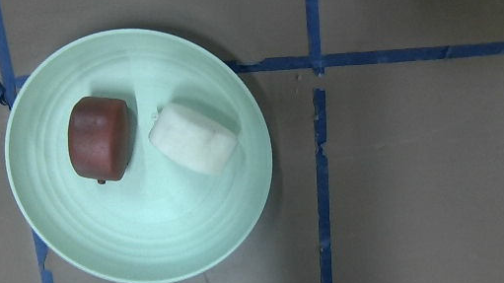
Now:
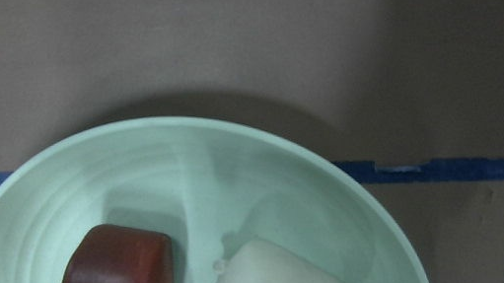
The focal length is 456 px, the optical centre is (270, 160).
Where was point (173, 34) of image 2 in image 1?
out of view
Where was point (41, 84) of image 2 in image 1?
[55, 22]
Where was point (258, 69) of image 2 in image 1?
[173, 11]
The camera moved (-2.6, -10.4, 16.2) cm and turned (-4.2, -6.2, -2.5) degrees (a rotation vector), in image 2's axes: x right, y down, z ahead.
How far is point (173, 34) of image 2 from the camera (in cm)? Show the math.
In image 1: out of view, so can't triangulate
Depth ≈ 17.5 cm
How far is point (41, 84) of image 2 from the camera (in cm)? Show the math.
In image 1: (55, 22)
Lens distortion: small
Corrected for the turn = (55, 22) rotated by (4.2, 6.2, 2.5) degrees = (115, -17)
Parallax in y = -17 − 84 = -101 px
Pixels from centre = -17 − 160 = -177 px
Depth = (focal length × move down − pixels from centre × move ahead) ÷ parallax = (456 × (-10.4) − (-177) × 16.2) ÷ (-101) = (-4742.4 − (-2867.4)) ÷ (-101) = -1875 ÷ (-101) = 18.6 cm
